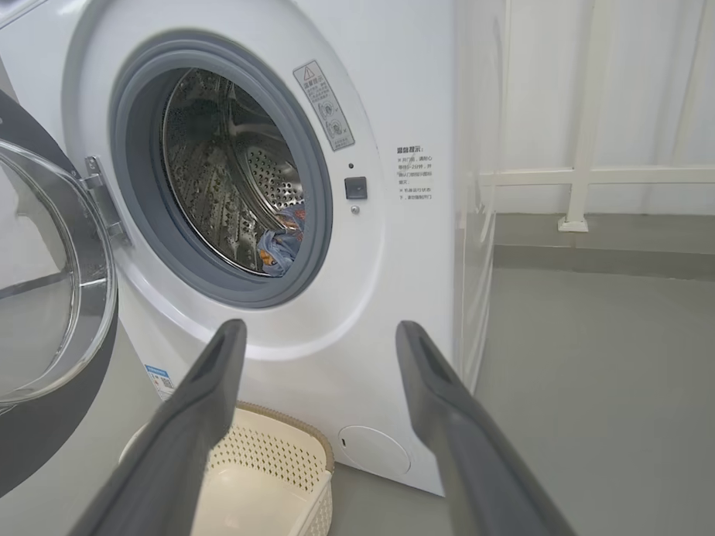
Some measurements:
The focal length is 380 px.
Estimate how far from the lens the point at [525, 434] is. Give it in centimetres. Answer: Around 66.5 cm.
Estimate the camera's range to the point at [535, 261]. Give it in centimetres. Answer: It's about 117.5 cm away.
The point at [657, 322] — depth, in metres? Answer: Roughly 0.907 m.
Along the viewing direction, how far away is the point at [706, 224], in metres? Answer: It's 1.159 m away.
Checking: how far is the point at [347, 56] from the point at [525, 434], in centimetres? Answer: roughly 64.1 cm
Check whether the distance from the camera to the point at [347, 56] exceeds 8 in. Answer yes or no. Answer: yes
